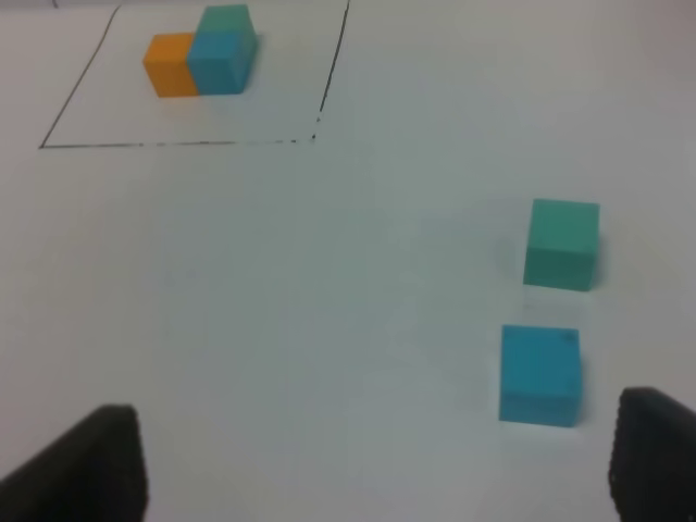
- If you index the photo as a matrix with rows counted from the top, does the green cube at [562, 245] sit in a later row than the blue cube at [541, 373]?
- no
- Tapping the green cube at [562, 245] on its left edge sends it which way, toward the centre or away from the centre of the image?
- away from the centre
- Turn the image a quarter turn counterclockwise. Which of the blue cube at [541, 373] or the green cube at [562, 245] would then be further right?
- the blue cube
